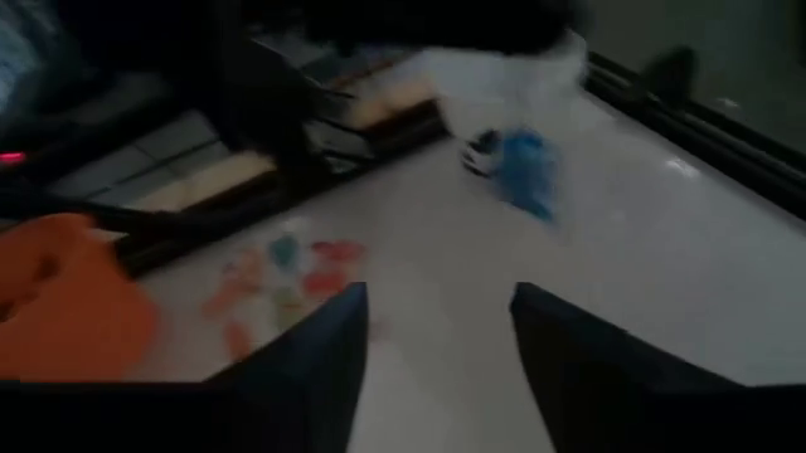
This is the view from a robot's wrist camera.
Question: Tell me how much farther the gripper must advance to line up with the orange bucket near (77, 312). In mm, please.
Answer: about 184 mm

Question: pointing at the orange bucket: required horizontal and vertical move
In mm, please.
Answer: 275 mm left and 121 mm down

